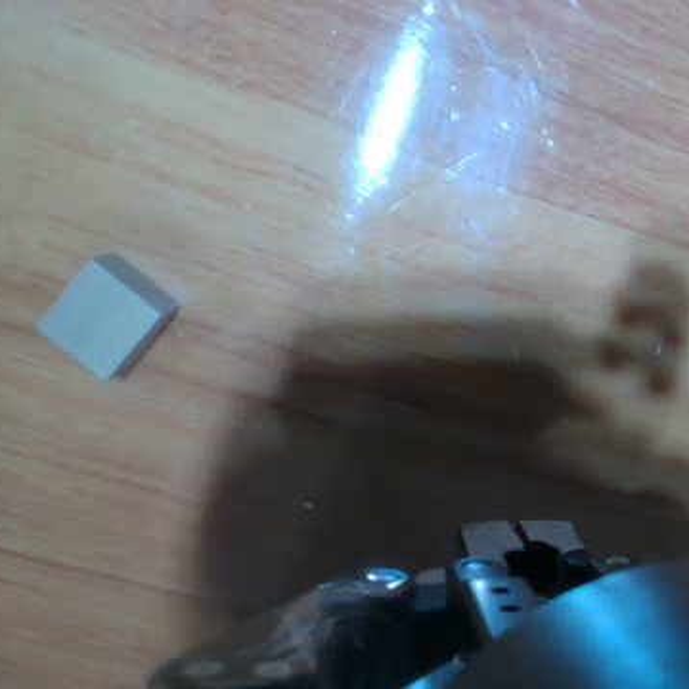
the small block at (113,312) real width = 0.032 m
